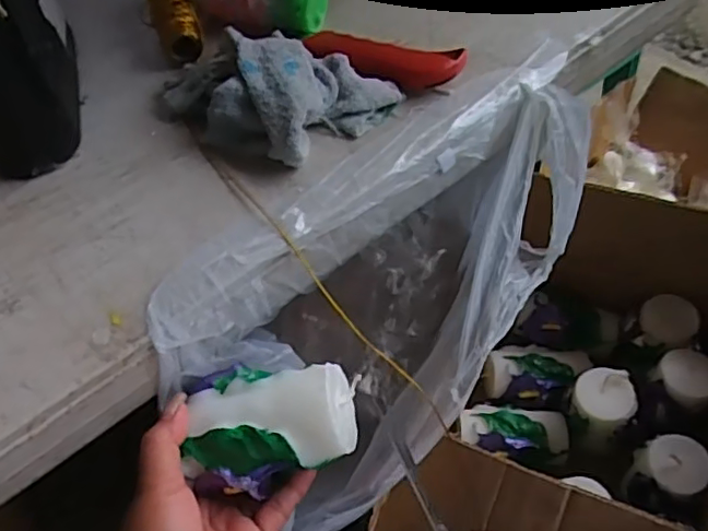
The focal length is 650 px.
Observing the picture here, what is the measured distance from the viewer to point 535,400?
0.673 m

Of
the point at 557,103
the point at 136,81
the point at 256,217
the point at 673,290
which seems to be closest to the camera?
the point at 256,217

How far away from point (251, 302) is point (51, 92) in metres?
0.200

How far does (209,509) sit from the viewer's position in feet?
1.229

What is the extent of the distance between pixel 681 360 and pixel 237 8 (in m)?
0.502

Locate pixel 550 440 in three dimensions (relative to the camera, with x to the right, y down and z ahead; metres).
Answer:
(0.195, 0.174, 0.643)

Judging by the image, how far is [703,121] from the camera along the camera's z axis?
106.9 cm

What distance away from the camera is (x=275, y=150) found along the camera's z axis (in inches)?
15.74

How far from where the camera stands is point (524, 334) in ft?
2.378

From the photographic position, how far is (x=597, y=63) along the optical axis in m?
0.496

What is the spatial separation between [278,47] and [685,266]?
467 millimetres

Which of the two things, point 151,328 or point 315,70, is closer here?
point 151,328

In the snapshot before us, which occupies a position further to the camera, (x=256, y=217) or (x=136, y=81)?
(x=136, y=81)

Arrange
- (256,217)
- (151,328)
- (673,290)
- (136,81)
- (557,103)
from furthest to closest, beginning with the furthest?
1. (673,290)
2. (136,81)
3. (557,103)
4. (256,217)
5. (151,328)

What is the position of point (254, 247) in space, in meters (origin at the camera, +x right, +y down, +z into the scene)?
(-0.059, -0.011, 0.382)

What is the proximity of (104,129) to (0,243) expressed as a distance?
11.2cm

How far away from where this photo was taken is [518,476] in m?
0.492

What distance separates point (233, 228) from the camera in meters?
0.390

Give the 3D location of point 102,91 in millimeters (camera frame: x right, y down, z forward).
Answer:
(-190, -131, 489)

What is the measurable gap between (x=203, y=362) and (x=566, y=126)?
29.5 cm

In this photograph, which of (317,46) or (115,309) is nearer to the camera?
(115,309)

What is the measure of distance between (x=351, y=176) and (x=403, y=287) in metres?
0.174

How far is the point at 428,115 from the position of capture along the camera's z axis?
1.437ft
